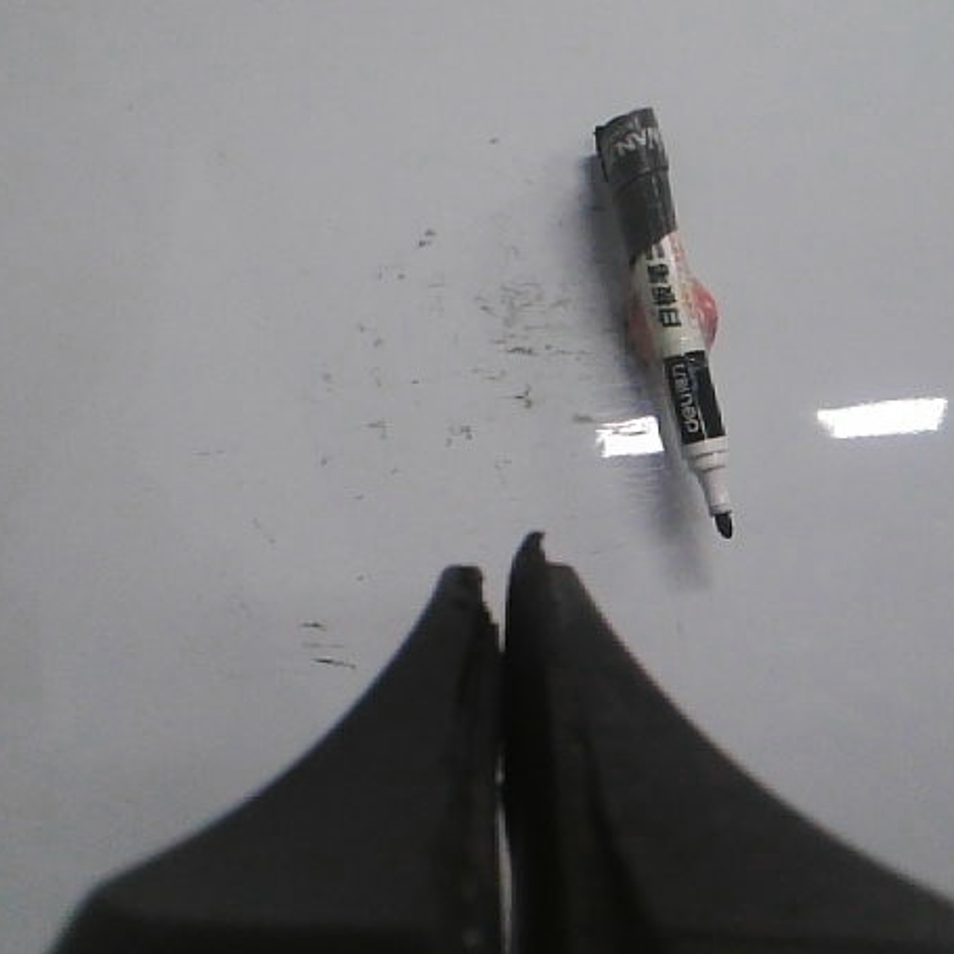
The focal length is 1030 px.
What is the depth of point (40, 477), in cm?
35.5
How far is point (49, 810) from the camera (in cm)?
34.5
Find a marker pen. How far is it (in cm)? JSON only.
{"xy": [630, 147], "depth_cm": 33.1}
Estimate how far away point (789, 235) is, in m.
0.351
